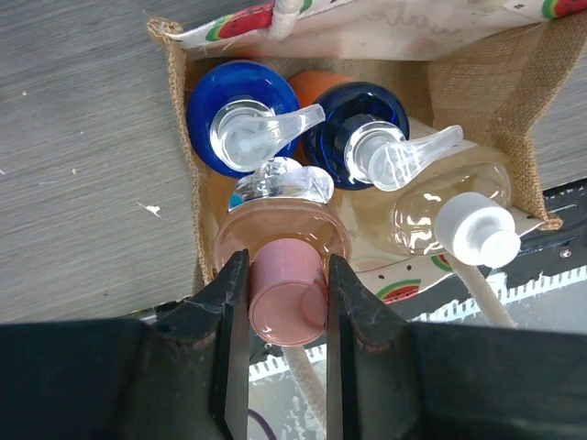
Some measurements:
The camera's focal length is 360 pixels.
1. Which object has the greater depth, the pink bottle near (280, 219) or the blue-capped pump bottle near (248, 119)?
the pink bottle
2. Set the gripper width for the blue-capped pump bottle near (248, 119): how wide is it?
approximately 5.2 cm
